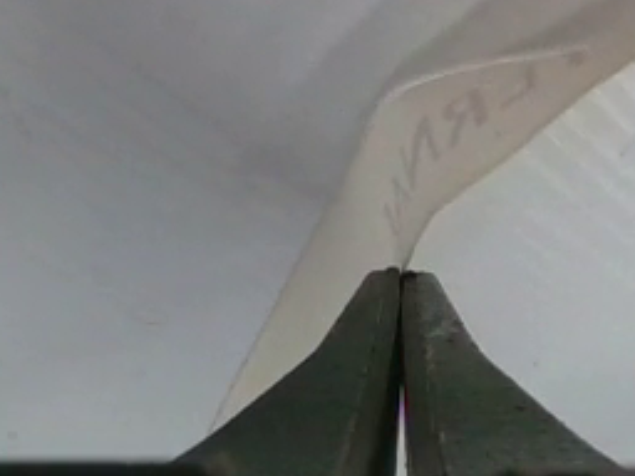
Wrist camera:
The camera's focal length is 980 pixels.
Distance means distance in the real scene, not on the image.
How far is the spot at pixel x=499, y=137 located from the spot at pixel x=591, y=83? The spot at pixel x=499, y=137 and the spot at pixel x=591, y=83 are 16 millimeters apart.
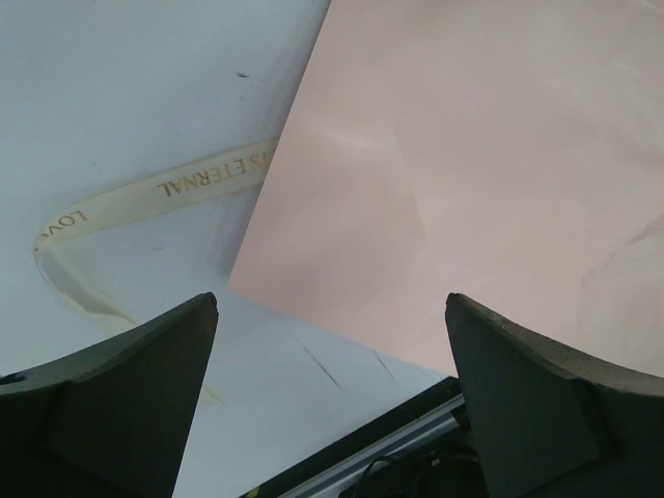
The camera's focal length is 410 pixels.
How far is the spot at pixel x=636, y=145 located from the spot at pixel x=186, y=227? The spot at pixel x=636, y=145 and the spot at pixel x=186, y=227 are 297 millimeters apart.
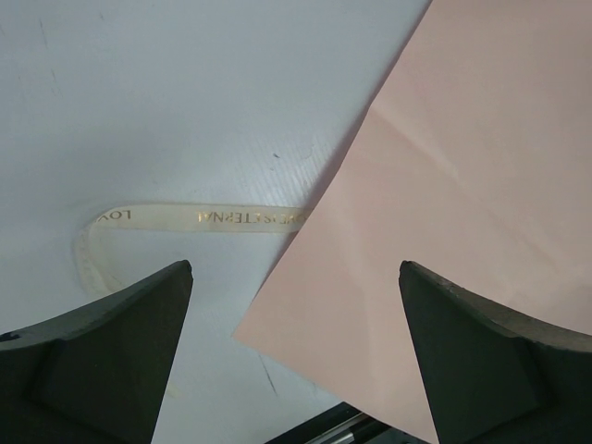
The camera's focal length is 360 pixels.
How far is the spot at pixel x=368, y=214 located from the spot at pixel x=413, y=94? The spot at pixel x=368, y=214 and the spot at pixel x=413, y=94 are 130 millimeters apart.
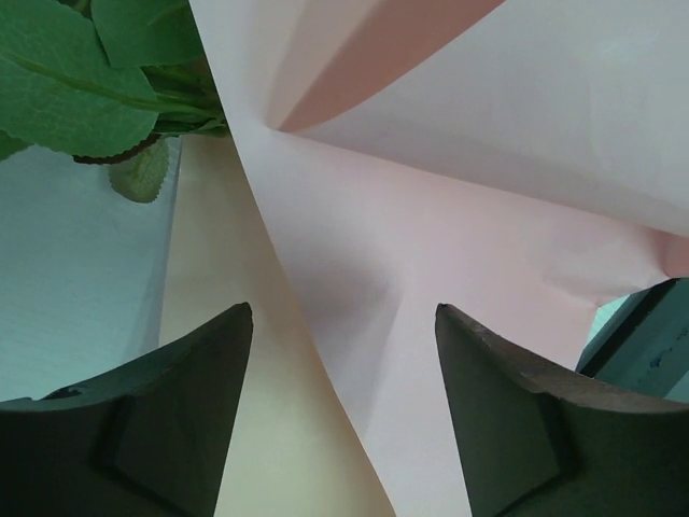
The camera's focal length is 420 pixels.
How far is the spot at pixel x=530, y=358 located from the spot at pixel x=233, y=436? The spot at pixel x=530, y=358 and the spot at pixel x=233, y=436 are 161 millimeters apart.
